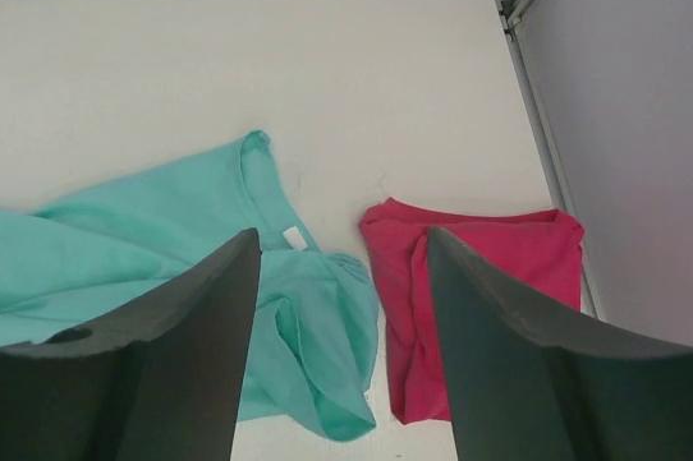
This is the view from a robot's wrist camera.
* **the teal cloth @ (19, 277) side relative to gripper (left/right):** left
* **the teal cloth depth along approach from the gripper tips:** 13.8 cm
